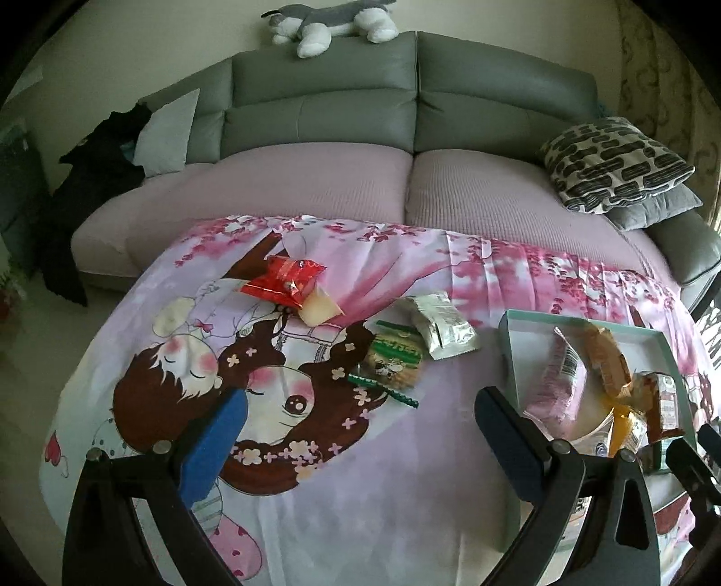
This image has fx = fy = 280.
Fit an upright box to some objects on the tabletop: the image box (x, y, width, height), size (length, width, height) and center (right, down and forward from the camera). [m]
green snack packet: [347, 321, 77, 86], [0.065, 0.060, 0.018], [0.030, 0.060, 0.243] m
silver snack packet: [406, 292, 75, 68], [0.068, 0.056, 0.028], [0.079, 0.031, 0.262] m
red snack packet: [240, 256, 86, 53], [0.070, 0.063, 0.051], [-0.083, -0.012, 0.294] m
beige snack piece: [298, 284, 45, 43], [0.043, 0.021, 0.032], [-0.041, 0.015, 0.279] m

